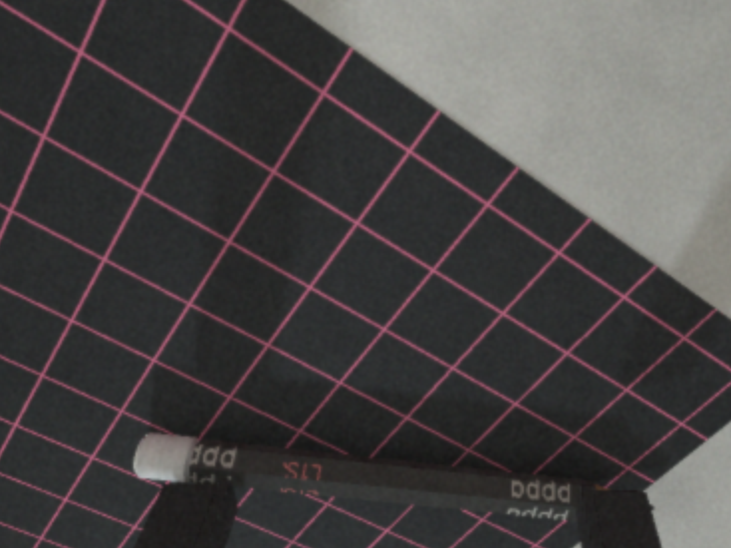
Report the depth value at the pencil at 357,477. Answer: About 13.7 centimeters
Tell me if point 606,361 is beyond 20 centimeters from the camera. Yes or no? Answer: No
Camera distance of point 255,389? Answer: About 13.7 centimeters
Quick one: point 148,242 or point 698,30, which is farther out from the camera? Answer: Point 148,242
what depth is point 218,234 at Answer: About 11.9 centimeters
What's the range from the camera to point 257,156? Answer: About 11.0 centimeters
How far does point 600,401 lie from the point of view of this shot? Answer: About 12.9 centimeters
